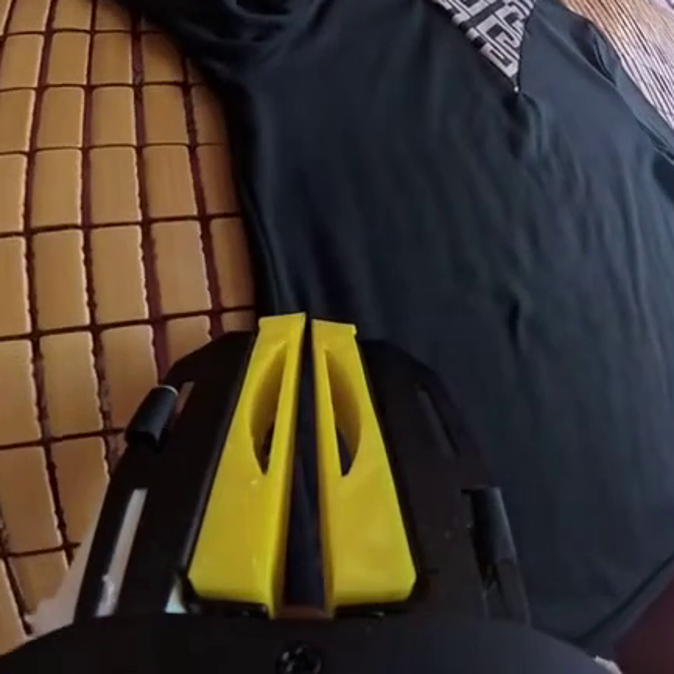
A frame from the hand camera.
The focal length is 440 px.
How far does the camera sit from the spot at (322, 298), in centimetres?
17.7
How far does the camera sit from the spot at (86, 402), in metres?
0.137
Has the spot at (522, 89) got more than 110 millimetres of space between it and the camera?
yes
